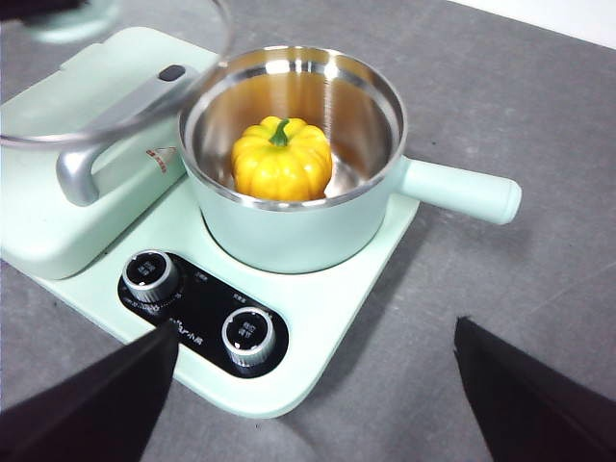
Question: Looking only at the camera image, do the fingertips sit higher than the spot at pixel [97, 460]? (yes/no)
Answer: yes

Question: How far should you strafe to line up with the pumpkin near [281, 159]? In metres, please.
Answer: 0.026 left

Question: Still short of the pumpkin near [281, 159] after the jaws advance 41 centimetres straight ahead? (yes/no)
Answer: no

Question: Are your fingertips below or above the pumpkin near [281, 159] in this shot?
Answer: below

